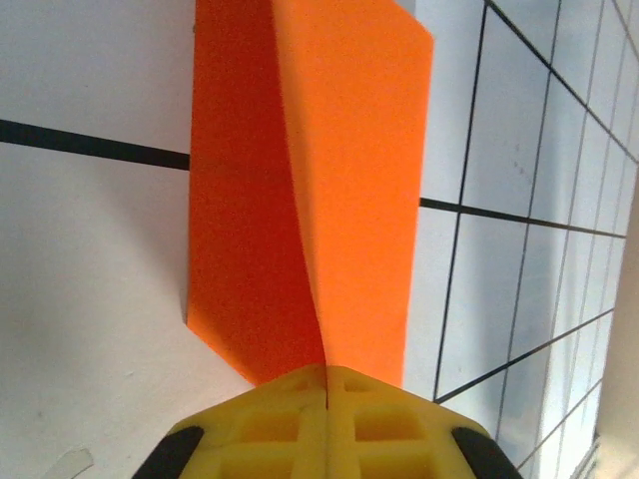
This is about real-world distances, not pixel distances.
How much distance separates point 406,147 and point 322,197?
5.1cm

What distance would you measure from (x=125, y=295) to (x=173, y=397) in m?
0.031

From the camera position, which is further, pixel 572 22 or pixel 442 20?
pixel 572 22

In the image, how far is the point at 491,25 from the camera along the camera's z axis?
0.630 ft

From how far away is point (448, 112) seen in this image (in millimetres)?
175

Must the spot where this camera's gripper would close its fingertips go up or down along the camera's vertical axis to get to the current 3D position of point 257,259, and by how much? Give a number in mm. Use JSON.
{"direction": "up", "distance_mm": 29}

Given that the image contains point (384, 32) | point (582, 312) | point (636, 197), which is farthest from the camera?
point (636, 197)

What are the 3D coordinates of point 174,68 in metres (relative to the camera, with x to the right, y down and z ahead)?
(-0.033, -0.040, 0.090)

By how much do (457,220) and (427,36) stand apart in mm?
84

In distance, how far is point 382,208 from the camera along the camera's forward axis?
142mm

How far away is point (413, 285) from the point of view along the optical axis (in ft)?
0.567

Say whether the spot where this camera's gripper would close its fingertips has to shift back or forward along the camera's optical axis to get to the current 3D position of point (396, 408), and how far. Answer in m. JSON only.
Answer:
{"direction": "back", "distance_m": 0.022}

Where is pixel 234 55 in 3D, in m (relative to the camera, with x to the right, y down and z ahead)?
(-0.020, -0.046, 0.096)

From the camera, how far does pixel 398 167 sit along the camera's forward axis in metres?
0.147

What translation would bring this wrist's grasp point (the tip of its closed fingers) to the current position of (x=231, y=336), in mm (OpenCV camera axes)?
(-24, -9, 11)

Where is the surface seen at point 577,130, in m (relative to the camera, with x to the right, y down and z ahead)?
(0.209, -0.090, 0.314)

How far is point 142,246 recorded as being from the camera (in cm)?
9.0

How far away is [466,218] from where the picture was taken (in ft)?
0.654

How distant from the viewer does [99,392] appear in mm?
88

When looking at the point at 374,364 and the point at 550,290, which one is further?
the point at 550,290

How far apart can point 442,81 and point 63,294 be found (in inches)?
6.25

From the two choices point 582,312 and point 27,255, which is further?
point 582,312

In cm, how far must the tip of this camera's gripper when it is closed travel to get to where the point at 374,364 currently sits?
6.2

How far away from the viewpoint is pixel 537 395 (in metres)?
0.333

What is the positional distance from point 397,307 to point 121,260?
10.8cm

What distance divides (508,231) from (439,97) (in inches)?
4.40

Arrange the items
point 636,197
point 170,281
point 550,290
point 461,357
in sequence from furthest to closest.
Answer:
point 636,197
point 550,290
point 461,357
point 170,281
